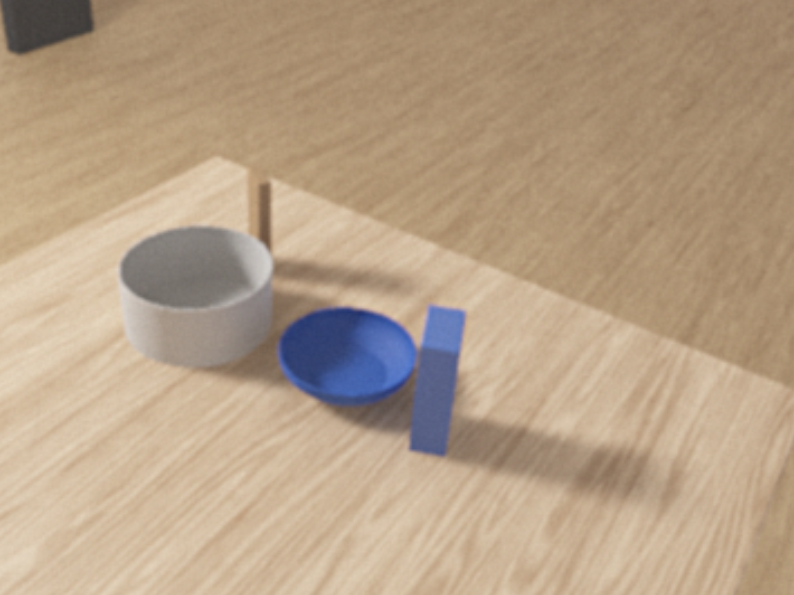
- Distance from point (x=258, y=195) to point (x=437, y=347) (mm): 230 mm
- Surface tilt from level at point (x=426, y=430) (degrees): 90°
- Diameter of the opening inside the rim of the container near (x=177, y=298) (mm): 108 mm
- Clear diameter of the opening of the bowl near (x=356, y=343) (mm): 95 mm
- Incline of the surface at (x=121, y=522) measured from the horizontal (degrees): 0°
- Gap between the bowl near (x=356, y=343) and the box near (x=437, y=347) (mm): 9 mm
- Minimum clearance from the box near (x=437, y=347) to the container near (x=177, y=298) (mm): 129 mm
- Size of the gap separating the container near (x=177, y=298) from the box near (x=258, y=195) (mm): 18 mm
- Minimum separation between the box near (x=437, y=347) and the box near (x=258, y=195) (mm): 190 mm
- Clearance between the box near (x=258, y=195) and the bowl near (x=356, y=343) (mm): 89 mm
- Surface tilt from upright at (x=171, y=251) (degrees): 0°
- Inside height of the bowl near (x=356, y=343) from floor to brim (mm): 22 mm
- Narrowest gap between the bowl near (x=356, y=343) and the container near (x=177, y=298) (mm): 23 mm
